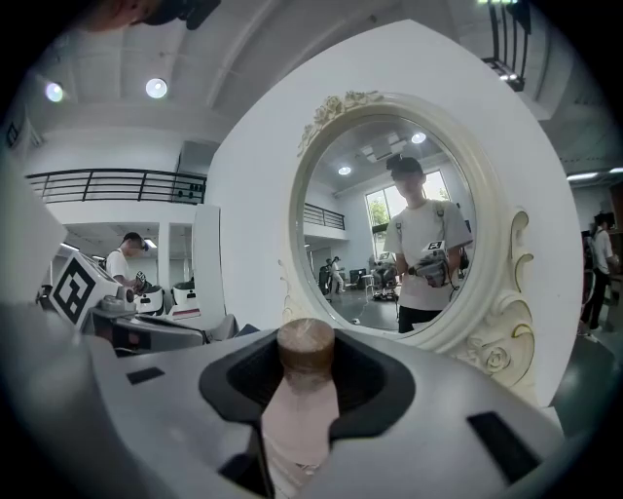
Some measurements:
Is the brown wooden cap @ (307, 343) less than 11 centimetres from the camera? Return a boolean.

true

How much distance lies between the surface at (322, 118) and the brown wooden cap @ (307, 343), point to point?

51.1 centimetres

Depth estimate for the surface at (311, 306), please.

39.1 centimetres

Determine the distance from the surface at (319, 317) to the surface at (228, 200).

127.5 centimetres

